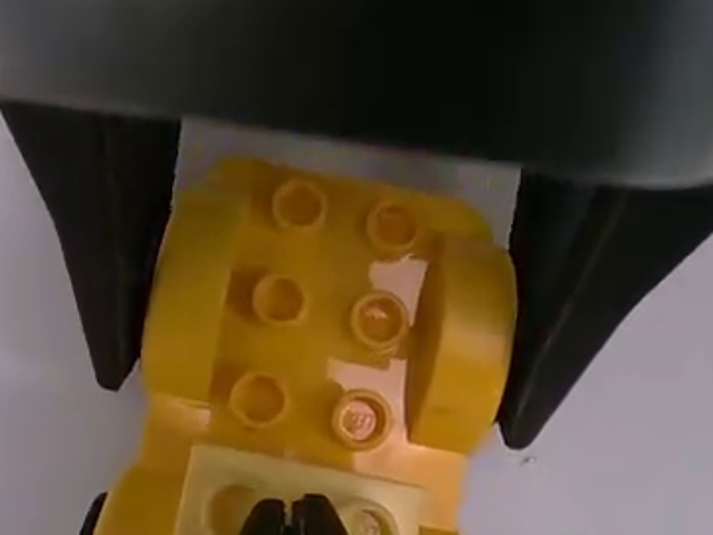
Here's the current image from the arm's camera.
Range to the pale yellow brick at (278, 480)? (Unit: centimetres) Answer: 11.0 centimetres
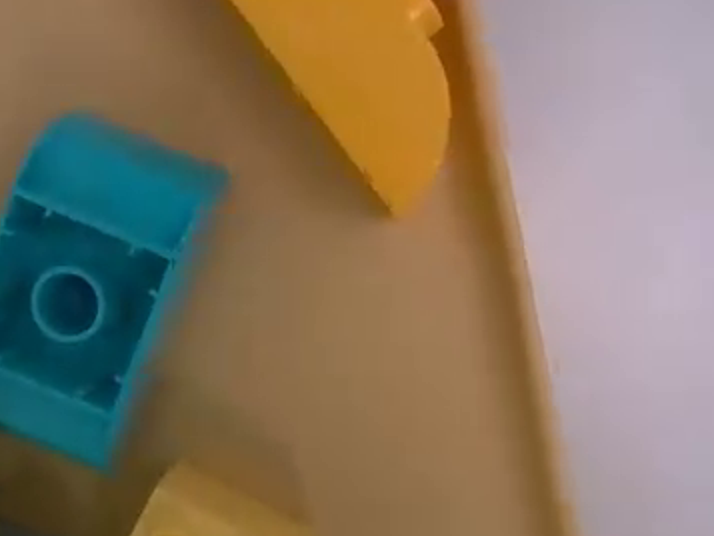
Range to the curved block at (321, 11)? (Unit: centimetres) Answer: 12.0 centimetres
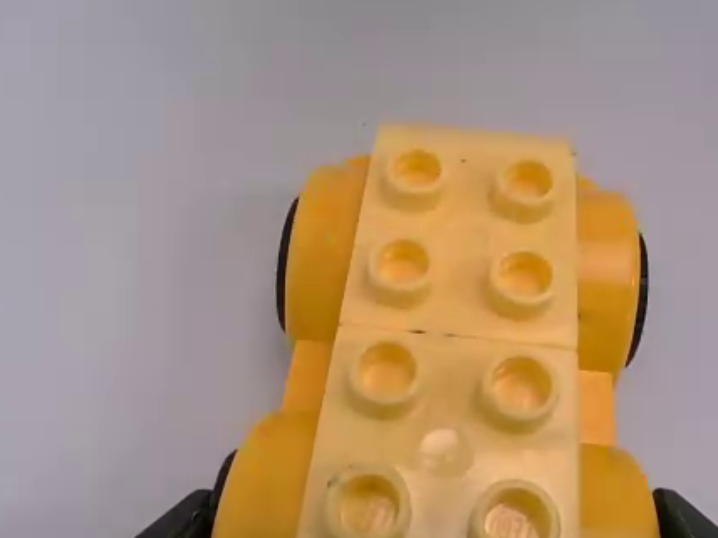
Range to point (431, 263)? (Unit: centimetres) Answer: 8.6 centimetres
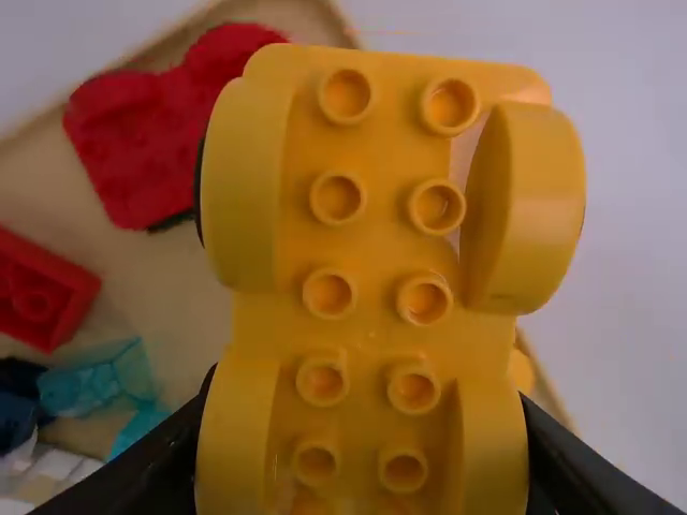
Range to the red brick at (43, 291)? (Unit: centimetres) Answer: 17.0 centimetres
